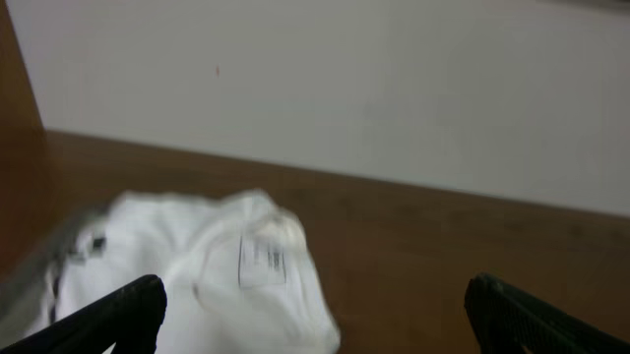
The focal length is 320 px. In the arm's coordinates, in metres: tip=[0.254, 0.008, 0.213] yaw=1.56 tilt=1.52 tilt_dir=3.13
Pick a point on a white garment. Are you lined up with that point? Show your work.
White garment: pixel (213, 245)
Going straight down, the gripper lands: below the picture
Offset right in the picture ≈ -0.073 m
Offset up in the picture ≈ 0.155 m
Picture right, in the arm's axes = (cos(yaw), sin(yaw)) = (cos(1.56), sin(1.56)) = (0.011, 1.000)
Picture up, in the arm's axes = (-sin(yaw), cos(yaw)) = (-1.000, 0.011)
Move = offset right × picture right + offset up × picture up = -0.073 × (0.011, 1.000) + 0.155 × (-1.000, 0.011) = (-0.156, -0.071) m
Target = tip + move = (0.254, 0.008) + (-0.156, -0.071) = (0.098, -0.063) m
Length of the move = √((-0.156)² + (-0.071)²) = 0.171 m
Lined up (within 0.02 m)? 0.171 ≥ 0.02, so no
